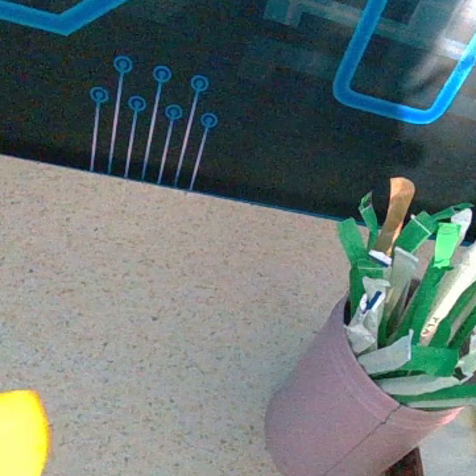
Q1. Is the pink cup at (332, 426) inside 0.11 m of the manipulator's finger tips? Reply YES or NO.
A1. NO

